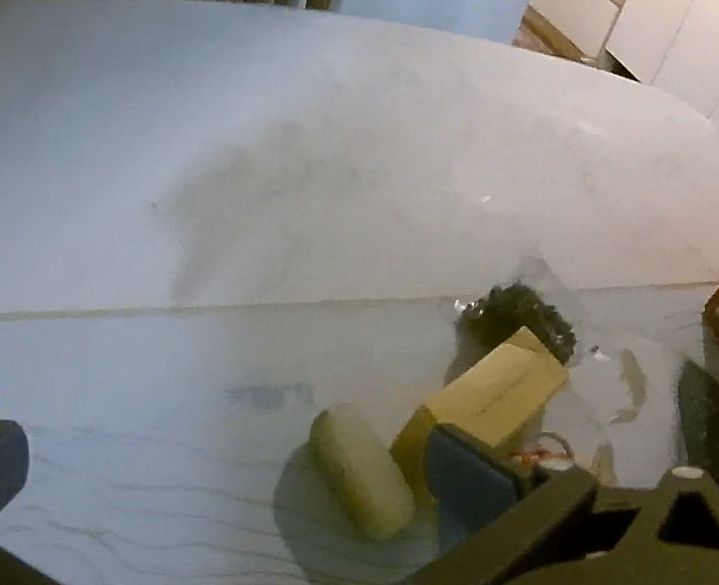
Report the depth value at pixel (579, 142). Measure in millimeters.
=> 456 millimeters, roughly.
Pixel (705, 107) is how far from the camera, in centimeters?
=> Somewhere near 202.2 centimeters.
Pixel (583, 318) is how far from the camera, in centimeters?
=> It's about 32.1 centimeters away.
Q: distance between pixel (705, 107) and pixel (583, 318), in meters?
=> That's roughly 2.226 meters.
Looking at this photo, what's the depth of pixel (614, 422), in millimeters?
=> Its depth is about 280 millimeters.
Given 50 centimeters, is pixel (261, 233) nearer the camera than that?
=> Yep.
